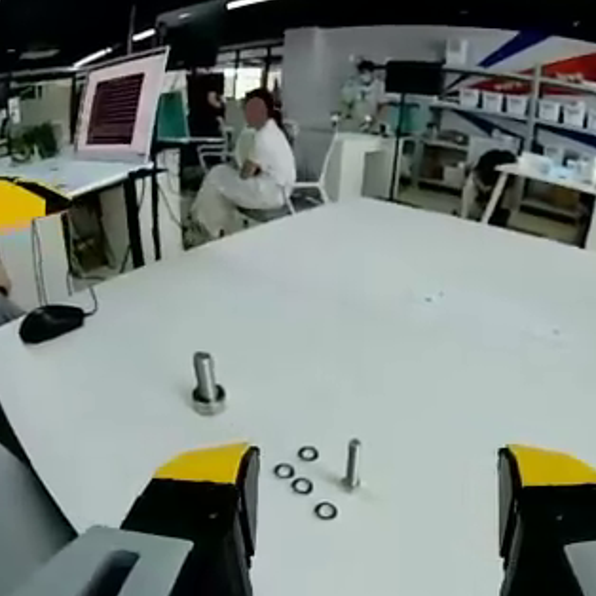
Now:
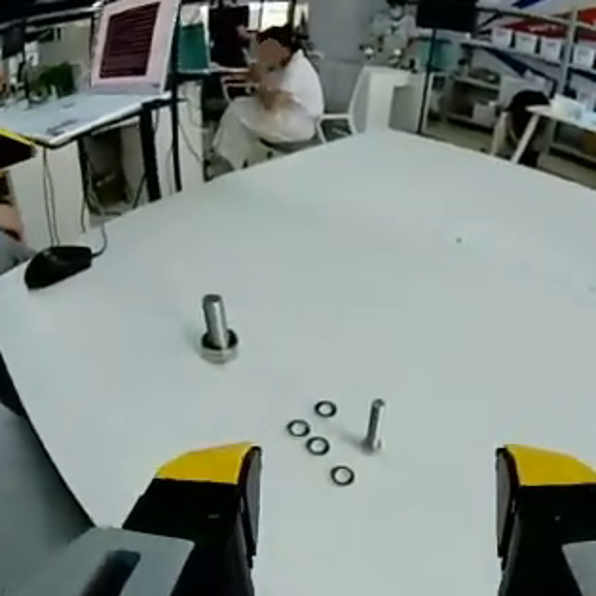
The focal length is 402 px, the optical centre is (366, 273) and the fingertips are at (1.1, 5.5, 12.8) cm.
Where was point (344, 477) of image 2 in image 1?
[328, 512]
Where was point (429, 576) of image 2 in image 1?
out of view
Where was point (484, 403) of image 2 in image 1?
[458, 441]
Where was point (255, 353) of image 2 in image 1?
[241, 405]
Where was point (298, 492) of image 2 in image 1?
[286, 526]
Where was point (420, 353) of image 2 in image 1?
[395, 401]
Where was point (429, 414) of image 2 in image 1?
[406, 454]
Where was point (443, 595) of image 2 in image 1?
out of view
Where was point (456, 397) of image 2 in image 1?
[431, 438]
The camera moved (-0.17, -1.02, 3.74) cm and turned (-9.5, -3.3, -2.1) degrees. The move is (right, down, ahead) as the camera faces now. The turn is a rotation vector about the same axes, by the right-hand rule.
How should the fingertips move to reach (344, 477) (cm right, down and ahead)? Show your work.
Same point in image 1: (328, 512)
Lens distortion: too large to triangulate
Depth ≈ 26.7 cm
Right of the camera ≈ -1.6 cm
Down from the camera ≈ 15.0 cm
From the fingertips = (right, down, depth) − fingertips = (-1.6, 15.0, 26.7) − (1.1, 5.5, 12.8) = (-2.7, 9.5, 13.9) cm
If I closed now, would that point be between the fingertips? no
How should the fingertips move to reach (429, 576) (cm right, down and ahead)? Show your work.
Same point in image 1: out of view, so can't triangulate
Depth ≈ 20.3 cm
Right of the camera ≈ 4.1 cm
Down from the camera ≈ 19.7 cm
From the fingertips = (right, down, depth) − fingertips = (4.1, 19.7, 20.3) − (1.1, 5.5, 12.8) = (3.0, 14.2, 7.5) cm
If I closed now, would that point be between the fingertips? no
